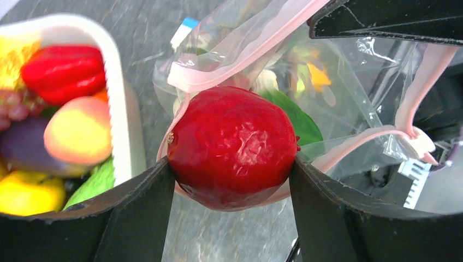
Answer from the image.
From the gripper's fingertips, what is the position of the peach, in mm? Axes: x forward, y right, z down. -> (100, -165, -19)
